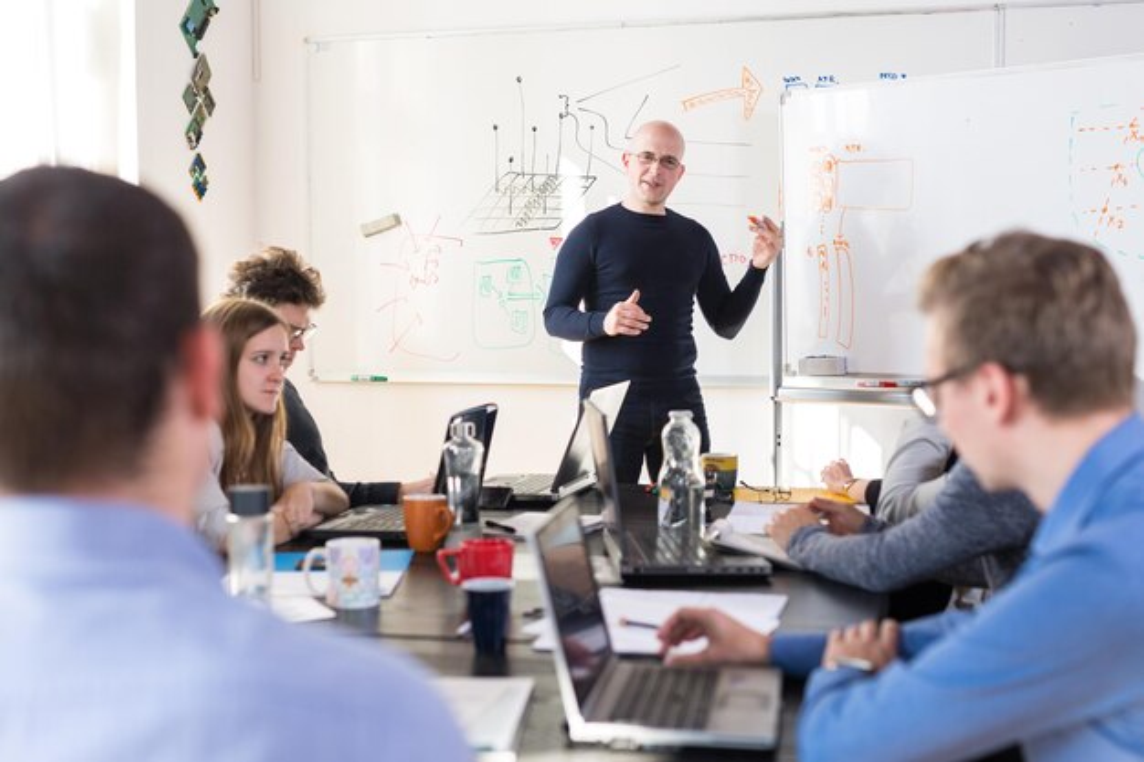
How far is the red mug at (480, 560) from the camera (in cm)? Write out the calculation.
Opposite edges: (437, 561), (514, 552)
True size: about 11.2 cm
Apparent size = sqrt((514 - 437)^2 + (561 - 552)^2) = 78 px
Focal length: about 1170 px
Depth = focal length * true size / apparent size = 1170 * 11.2 / 78 = 168.0 cm
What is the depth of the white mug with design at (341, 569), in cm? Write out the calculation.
Opposite edges: (301, 571), (379, 571)
True size: about 11.1 cm
Apparent size = 379 - 301 = 78 px
Depth = focal length * true size / apparent size = 1170 * 11.1 / 78 = 166.5 cm
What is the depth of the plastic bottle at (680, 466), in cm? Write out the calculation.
Opposite edges: (681, 409), (680, 534)
True size: about 23.6 cm
Apparent size = sqrt((681 - 680)^2 + (534 - 409)^2) = 125 px
Depth = focal length * true size / apparent size = 1170 * 23.6 / 125 = 220.9 cm
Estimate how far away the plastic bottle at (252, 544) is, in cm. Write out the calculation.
Opposite edges: (249, 484), (252, 601)
True size: about 15.8 cm
Apparent size = sqrt((252 - 249)^2 + (601 - 484)^2) = 117 px
Depth = focal length * true size / apparent size = 1170 * 15.8 / 117 = 158.0 cm
